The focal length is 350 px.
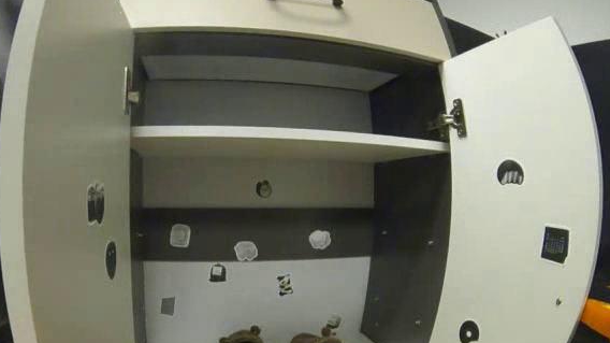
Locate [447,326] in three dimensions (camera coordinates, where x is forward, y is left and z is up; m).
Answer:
(0.452, -0.241, -0.248)

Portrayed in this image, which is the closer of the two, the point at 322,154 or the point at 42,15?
the point at 42,15

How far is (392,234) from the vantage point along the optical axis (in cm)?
67.0

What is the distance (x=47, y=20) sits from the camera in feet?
0.43

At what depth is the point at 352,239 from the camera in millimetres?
744

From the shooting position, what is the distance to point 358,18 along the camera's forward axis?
0.47 meters

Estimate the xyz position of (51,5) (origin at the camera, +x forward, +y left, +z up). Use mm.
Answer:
(130, 125, 113)

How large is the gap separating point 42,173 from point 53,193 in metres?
0.02

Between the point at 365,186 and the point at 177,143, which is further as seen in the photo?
the point at 365,186

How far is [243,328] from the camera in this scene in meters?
0.65

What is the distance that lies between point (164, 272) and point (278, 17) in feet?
1.83

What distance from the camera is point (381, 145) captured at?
0.50 m

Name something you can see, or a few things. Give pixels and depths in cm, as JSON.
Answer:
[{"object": "shoe cabinet", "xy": [282, 11], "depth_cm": 43.1}]

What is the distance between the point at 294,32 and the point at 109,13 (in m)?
0.25

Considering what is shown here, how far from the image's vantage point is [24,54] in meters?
0.12

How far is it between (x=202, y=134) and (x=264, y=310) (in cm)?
46.3

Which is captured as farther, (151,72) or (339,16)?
(151,72)

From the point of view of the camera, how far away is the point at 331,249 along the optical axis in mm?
725
